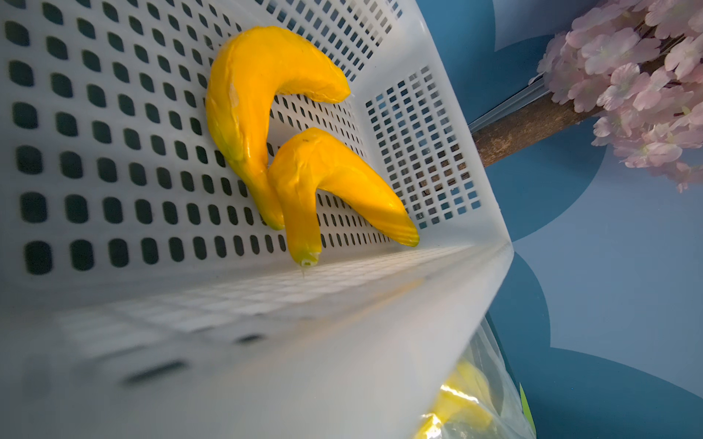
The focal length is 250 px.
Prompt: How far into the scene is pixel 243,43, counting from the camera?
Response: ~144 mm.

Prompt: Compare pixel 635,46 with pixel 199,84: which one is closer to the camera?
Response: Pixel 199,84.

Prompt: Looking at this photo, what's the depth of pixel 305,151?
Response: ~149 mm.

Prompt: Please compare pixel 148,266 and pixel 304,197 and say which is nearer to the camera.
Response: Pixel 148,266.

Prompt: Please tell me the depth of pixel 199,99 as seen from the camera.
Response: ~139 mm.

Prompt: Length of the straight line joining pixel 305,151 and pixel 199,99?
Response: ~63 mm.

